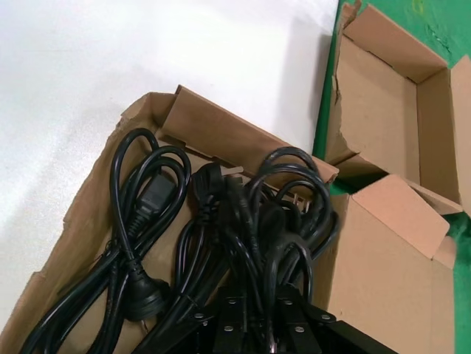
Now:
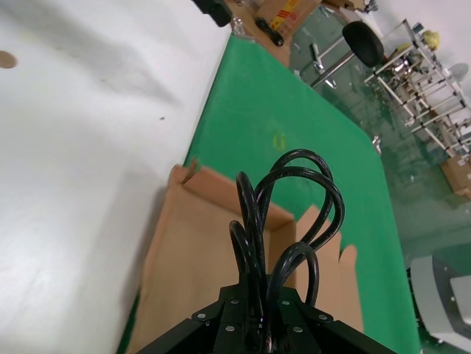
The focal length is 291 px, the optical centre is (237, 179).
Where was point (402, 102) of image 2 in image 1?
out of view
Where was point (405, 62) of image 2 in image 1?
out of view
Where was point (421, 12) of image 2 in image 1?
out of view
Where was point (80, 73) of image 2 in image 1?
out of view
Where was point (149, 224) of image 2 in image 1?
[318, 62]
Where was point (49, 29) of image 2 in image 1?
out of view
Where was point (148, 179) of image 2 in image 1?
[311, 26]
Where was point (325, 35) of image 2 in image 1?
out of view
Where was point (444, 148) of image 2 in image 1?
out of view
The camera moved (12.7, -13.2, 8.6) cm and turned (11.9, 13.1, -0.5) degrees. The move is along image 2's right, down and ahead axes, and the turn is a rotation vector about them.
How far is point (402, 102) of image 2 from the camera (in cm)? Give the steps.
Same point in image 1: out of view, so can't triangulate
Estimated depth ≈ 429.5 cm
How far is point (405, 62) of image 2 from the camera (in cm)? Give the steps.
Same point in image 1: out of view, so can't triangulate
Estimated depth ≈ 412.7 cm
